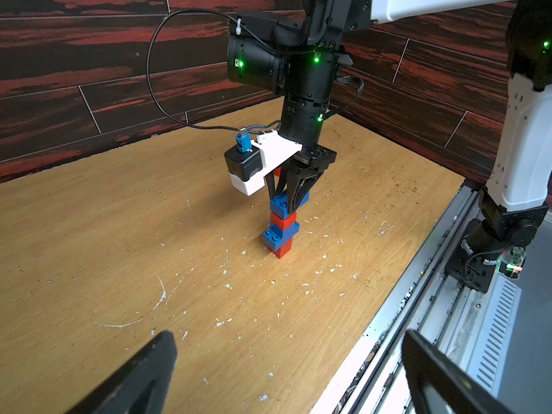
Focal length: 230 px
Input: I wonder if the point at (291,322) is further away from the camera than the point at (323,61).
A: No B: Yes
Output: B
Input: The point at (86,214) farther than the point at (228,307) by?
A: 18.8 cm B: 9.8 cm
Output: B
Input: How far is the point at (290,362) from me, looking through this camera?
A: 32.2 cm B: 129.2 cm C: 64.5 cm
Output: A
